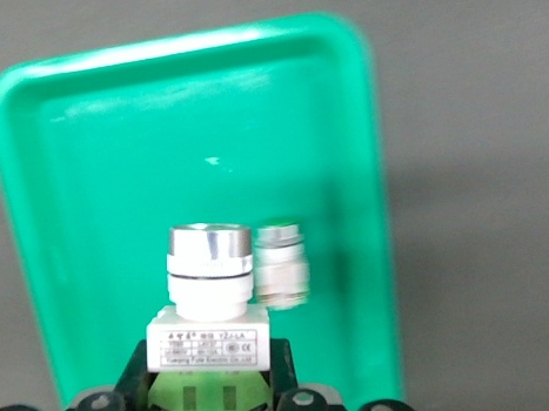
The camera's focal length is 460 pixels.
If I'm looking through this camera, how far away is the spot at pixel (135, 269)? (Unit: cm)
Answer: The depth is 35.8 cm.
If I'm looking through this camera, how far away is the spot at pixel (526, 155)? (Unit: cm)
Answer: The depth is 35.1 cm.
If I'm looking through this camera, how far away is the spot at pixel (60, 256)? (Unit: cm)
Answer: The depth is 34.3 cm.
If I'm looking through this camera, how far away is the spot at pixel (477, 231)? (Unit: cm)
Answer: The depth is 36.2 cm.
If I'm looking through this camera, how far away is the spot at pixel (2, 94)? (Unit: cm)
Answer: The depth is 29.9 cm.
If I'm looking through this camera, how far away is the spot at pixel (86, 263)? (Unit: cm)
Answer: The depth is 35.6 cm.
